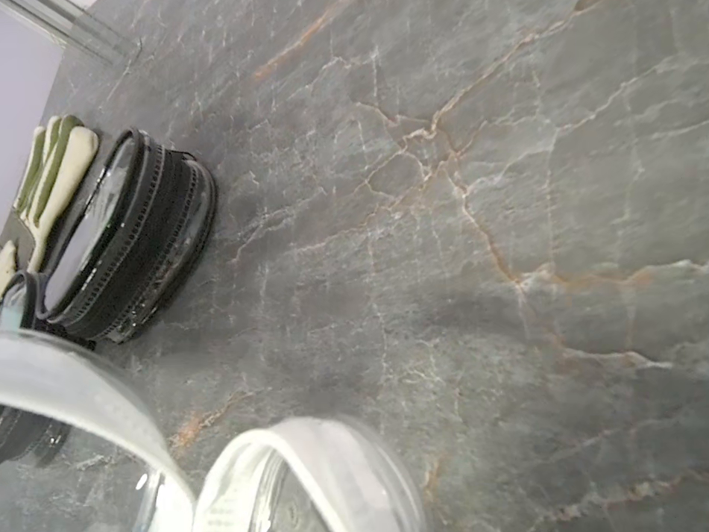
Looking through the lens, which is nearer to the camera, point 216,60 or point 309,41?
point 309,41

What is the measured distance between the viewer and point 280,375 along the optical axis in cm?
18.7

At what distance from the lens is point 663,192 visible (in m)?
0.114

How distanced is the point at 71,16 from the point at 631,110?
672 mm

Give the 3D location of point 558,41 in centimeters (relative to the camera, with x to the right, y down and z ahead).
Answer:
(6.2, -6.2, 14.9)

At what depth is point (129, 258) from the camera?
239 millimetres

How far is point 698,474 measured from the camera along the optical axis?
0.303ft

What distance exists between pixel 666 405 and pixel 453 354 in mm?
55

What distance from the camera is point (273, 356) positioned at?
19.4 centimetres

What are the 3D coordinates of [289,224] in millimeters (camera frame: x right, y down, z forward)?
(-26, -15, 213)

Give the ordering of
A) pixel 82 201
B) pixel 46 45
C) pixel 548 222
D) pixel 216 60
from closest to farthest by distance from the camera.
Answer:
pixel 548 222
pixel 216 60
pixel 82 201
pixel 46 45

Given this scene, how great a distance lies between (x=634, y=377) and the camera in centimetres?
10.6

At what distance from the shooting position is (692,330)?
10.1 cm

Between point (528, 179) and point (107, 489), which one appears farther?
point (107, 489)

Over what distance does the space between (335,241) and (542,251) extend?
0.082 m

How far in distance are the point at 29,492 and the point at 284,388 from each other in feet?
0.708

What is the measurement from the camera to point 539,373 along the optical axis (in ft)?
0.397

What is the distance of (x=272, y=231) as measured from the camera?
8.64 inches

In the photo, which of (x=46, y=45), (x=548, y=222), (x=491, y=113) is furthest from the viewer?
(x=46, y=45)

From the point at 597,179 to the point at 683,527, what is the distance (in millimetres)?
78

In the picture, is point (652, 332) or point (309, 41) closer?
point (652, 332)

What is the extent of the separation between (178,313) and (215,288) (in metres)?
0.029

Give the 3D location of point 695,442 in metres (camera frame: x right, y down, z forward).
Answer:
(0.070, 0.034, 0.094)
